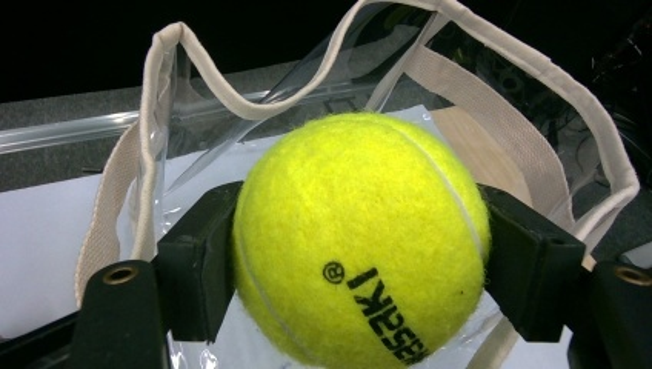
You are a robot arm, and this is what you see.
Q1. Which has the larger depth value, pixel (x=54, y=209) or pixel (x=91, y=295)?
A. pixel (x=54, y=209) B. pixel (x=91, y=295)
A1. A

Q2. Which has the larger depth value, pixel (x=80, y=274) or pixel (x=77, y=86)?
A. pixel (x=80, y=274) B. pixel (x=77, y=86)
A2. B

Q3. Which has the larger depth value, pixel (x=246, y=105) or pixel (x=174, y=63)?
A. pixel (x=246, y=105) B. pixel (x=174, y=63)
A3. B

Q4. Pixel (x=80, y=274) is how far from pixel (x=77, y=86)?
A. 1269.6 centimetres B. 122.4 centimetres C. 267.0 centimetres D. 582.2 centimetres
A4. B

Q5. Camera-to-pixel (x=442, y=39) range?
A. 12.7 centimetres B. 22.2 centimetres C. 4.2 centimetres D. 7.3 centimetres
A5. B

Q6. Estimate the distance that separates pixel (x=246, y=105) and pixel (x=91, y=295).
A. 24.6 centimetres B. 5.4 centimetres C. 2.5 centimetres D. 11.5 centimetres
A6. D

